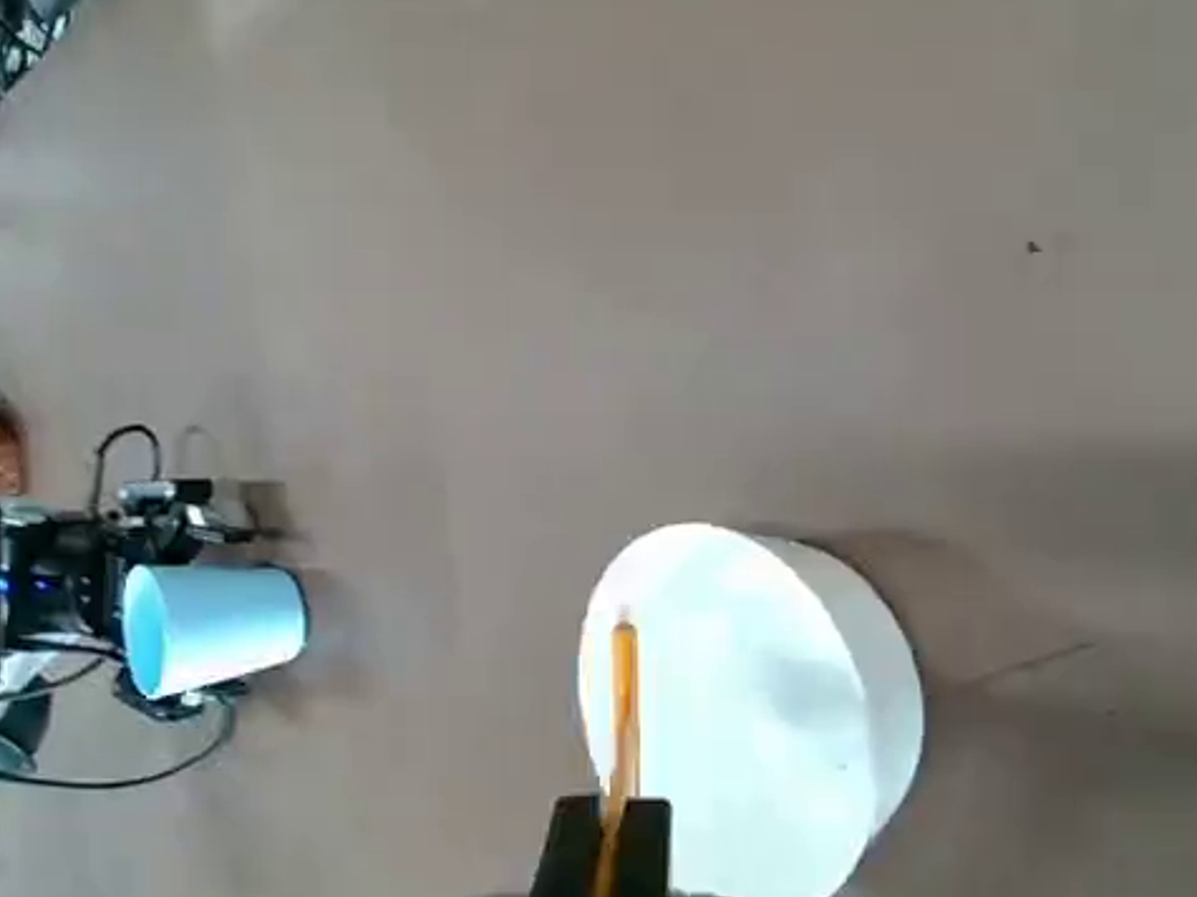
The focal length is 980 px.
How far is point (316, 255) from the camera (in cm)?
53.3
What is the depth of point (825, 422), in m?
0.305
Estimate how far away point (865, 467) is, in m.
0.296
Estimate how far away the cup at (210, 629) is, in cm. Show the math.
Physical span ~ 10.1 cm
Endpoints: (124, 633), (305, 625)
Apparent span = sqrt((305 - 124)**2 + (633 - 625)**2) = 181 px
Depth = focal length * physical span / apparent span = 980 * 10.1 / 181 = 54.7 cm
